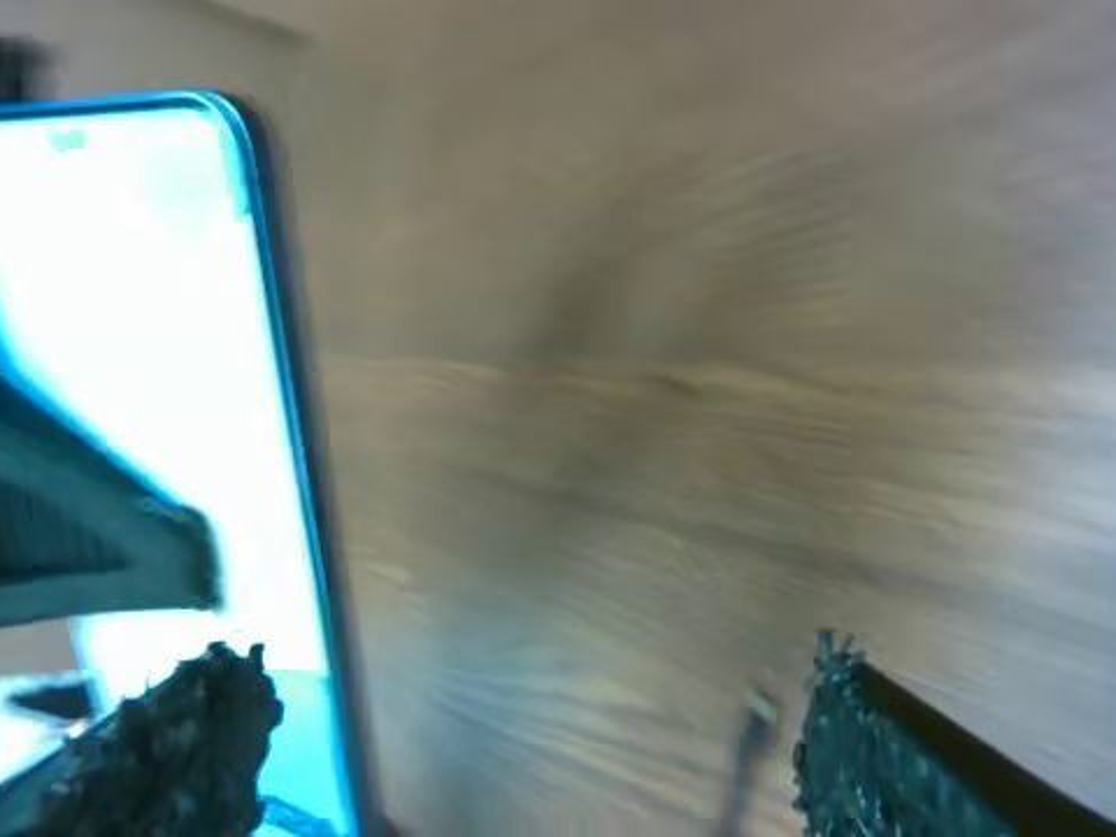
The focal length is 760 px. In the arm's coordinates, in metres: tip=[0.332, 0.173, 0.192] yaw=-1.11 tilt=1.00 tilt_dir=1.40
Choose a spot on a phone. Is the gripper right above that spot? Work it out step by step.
Phone: pixel (105, 196)
Where the gripper would land: (1088, 577)
Gap right in the picture ~ -0.066 m
Gap up in the picture ~ 0.075 m
Picture right, in the arm's axes = (cos(yaw), sin(yaw)) = (cos(-1.11), sin(-1.11)) = (0.445, -0.896)
Picture up, in the arm's axes = (-sin(yaw), cos(yaw)) = (0.896, 0.445)
Move = gap right * picture right + gap up * picture up = -0.066 * (0.445, -0.896) + 0.075 * (0.896, 0.445) = (0.038, 0.093) m
Target = tip + move = (0.332, 0.173) + (0.038, 0.093) = (0.370, 0.266) m
Distance to move = sqrt(0.038**2 + 0.093**2) = 0.100 m
Lined up (within 0.02 m)? 0.100 >= 0.02, so no
